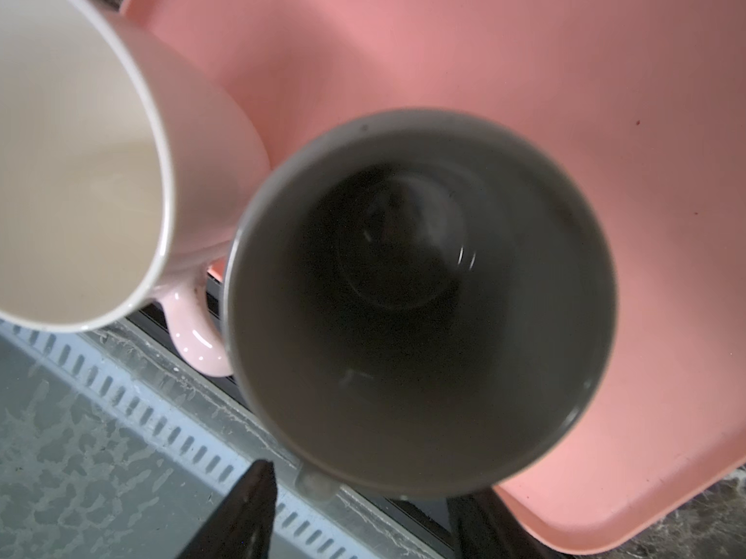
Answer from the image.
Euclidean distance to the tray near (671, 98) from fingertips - 20 centimeters.
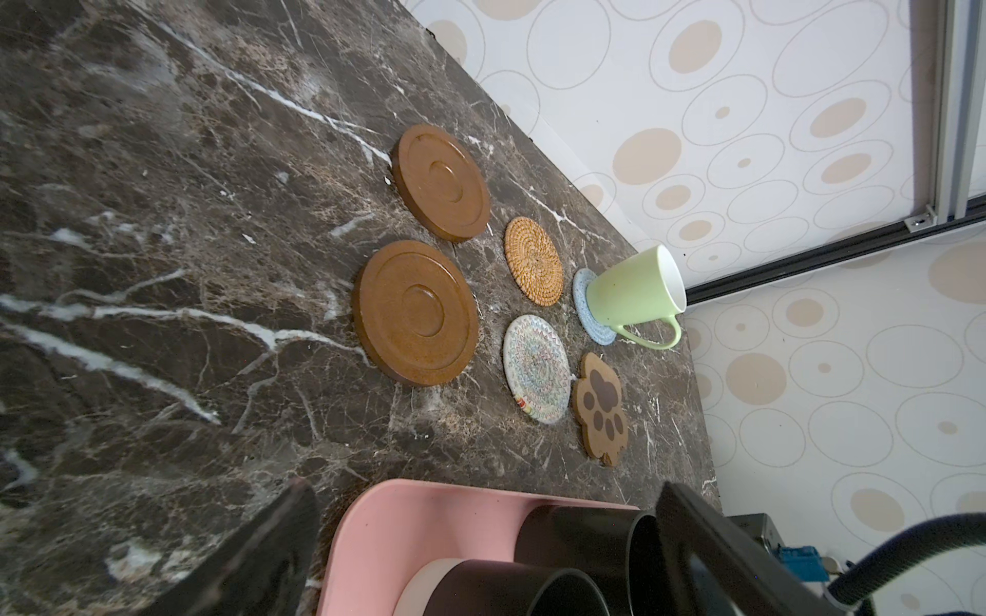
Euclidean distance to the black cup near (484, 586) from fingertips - 11 centimeters.
